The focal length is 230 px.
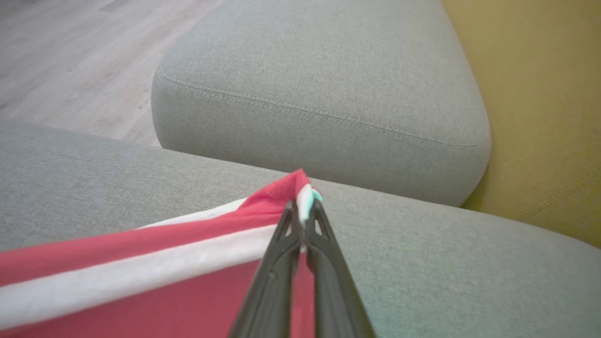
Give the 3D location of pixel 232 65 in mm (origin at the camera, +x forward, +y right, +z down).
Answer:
(346, -102, -186)

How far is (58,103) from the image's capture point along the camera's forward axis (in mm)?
781

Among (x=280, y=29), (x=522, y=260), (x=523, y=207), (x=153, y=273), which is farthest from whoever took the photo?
(x=280, y=29)

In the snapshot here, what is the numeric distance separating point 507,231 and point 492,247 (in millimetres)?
35

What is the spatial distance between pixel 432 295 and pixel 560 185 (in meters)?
0.283

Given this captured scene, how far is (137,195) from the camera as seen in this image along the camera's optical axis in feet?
0.609

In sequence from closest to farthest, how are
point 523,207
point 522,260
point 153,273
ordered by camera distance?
point 153,273 → point 522,260 → point 523,207

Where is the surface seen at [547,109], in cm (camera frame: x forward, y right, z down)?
(30.3, 34.0, -10.9)

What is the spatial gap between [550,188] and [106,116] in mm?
1121

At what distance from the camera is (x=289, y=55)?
359 millimetres

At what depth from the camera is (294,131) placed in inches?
13.40

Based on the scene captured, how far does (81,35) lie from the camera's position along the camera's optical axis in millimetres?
1046

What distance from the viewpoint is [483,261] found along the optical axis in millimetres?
184

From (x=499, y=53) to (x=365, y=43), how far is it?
10.42 inches

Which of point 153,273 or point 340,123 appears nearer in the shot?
point 153,273

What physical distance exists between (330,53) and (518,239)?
344 mm

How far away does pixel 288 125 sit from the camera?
338 millimetres

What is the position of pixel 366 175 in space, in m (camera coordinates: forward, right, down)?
(0.352, 0.101, -0.020)

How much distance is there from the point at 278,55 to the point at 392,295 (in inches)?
14.07

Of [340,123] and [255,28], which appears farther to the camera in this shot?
[255,28]

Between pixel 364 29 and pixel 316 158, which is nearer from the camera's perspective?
pixel 316 158

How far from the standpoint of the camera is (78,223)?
170 mm

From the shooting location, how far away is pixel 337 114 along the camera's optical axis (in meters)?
0.326
